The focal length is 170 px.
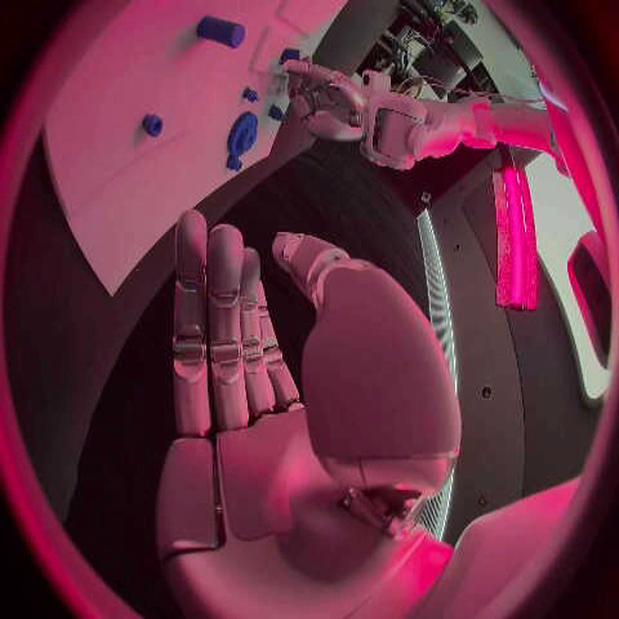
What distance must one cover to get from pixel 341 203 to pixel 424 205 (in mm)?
1841

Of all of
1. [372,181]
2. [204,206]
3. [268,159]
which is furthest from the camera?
[372,181]

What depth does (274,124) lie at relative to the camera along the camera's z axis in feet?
0.890

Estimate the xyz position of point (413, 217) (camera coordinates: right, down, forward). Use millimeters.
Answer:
(1664, -1138, 2207)

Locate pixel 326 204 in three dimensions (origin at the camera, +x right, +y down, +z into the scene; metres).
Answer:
(0.167, -0.636, 1.206)

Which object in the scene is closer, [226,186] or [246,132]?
[246,132]

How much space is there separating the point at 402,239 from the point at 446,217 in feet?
2.571

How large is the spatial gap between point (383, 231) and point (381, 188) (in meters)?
0.711

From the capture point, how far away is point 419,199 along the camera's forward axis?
6.884 ft

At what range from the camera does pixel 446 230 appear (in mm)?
1607

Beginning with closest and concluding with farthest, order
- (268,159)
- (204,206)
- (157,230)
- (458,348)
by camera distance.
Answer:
(157,230)
(204,206)
(268,159)
(458,348)

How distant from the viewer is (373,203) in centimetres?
161.0

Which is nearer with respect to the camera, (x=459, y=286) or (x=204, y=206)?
(x=204, y=206)

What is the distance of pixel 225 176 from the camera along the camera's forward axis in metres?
0.248

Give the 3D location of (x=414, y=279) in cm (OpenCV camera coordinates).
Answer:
(115.9, -26.1, 160.2)

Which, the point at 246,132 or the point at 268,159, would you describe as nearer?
the point at 246,132

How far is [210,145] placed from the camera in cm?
16.6

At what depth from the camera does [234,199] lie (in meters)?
0.350

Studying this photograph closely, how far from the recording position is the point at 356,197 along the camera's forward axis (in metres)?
1.460

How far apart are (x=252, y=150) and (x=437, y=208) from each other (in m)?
2.774

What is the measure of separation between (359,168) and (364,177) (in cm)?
12.6

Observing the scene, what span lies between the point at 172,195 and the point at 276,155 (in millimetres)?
351

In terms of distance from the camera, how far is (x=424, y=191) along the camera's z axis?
6.604 ft
